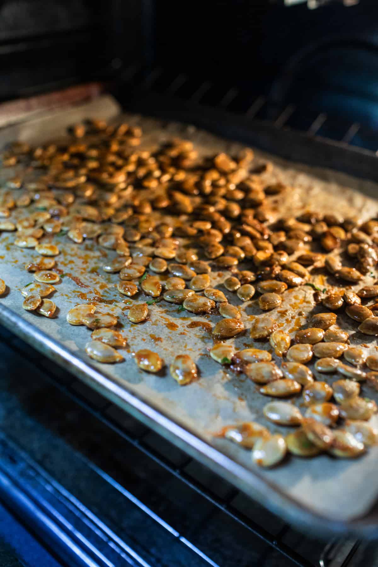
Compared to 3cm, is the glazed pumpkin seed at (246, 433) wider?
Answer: no
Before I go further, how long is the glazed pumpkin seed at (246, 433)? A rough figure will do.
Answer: about 2cm
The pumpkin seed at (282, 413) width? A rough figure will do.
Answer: about 1cm
